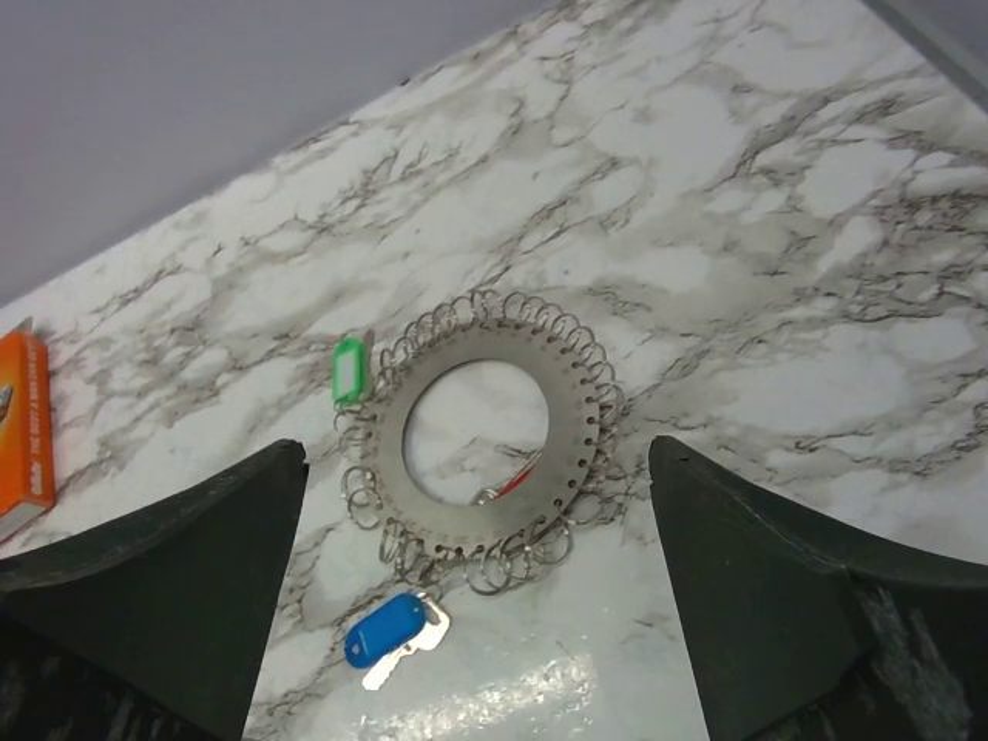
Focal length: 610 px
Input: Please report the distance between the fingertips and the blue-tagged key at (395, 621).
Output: 189 mm
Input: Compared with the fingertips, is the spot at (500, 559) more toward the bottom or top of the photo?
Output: bottom
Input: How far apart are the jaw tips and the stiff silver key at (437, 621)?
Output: 181 mm
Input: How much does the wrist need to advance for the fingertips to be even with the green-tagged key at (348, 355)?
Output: 181 mm
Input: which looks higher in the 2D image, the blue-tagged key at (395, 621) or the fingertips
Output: the fingertips
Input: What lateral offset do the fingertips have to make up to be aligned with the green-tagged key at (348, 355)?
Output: 89 mm left
